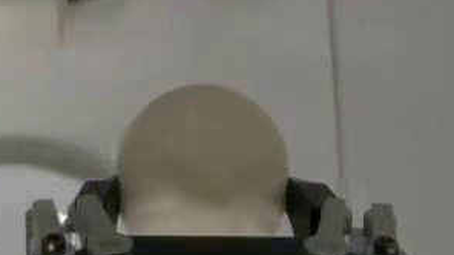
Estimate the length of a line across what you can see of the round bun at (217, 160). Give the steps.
Physical size ≈ 7.2 cm
Edge pixels: (120, 160), (287, 160)
Size in the image = 287 − 120 = 167 px
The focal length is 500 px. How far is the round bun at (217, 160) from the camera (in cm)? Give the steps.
Distance from the camera = focal length × physical size ÷ size in the image = 500 × 7.2 ÷ 167 = 21.6 cm
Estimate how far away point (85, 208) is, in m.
0.177
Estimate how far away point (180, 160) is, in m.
0.212
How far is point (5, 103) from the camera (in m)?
0.459
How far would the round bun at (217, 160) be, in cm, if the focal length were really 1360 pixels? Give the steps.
Distance from the camera = focal length × physical size ÷ size in the image = 1360 × 7.2 ÷ 167 = 58.6 cm
